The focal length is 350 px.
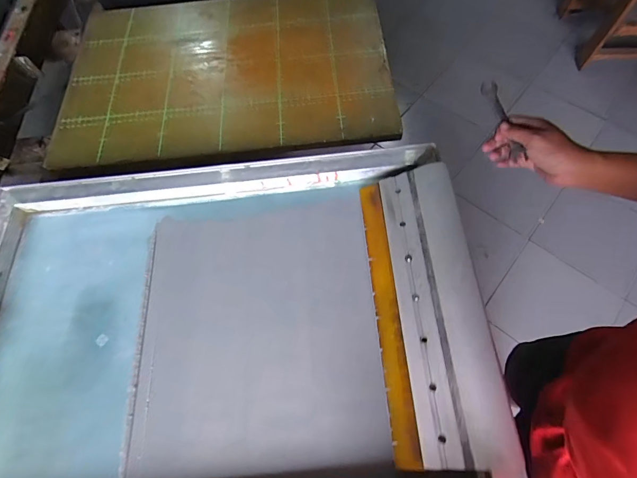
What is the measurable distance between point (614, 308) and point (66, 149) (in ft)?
6.093

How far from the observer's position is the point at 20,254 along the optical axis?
0.521m

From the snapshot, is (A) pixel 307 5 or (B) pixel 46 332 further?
(A) pixel 307 5

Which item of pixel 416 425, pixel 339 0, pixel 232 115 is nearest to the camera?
pixel 416 425

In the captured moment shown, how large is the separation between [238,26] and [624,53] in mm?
1869

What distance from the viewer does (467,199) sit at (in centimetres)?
146.2

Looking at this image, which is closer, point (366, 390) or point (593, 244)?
point (366, 390)

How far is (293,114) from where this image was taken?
1.933ft

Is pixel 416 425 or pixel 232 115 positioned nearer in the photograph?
pixel 416 425

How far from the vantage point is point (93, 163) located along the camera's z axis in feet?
1.966

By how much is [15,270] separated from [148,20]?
21.09 inches

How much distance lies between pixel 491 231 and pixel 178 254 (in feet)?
4.401

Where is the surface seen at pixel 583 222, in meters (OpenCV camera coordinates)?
(1.065, -0.069, 1.359)

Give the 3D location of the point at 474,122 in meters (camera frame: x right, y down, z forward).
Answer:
(0.767, -0.577, 1.670)

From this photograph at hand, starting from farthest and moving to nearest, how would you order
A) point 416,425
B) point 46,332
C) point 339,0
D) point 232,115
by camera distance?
point 339,0
point 232,115
point 46,332
point 416,425

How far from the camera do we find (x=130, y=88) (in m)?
0.650

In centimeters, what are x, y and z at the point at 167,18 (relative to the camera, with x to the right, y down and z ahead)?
(-30.9, -45.4, 71.6)

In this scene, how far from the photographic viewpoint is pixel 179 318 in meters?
0.462

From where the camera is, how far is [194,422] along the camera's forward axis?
41.3 cm

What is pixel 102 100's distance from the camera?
0.641 m

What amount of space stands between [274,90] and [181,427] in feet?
1.724

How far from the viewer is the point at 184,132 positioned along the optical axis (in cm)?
59.8

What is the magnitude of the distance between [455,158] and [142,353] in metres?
1.714
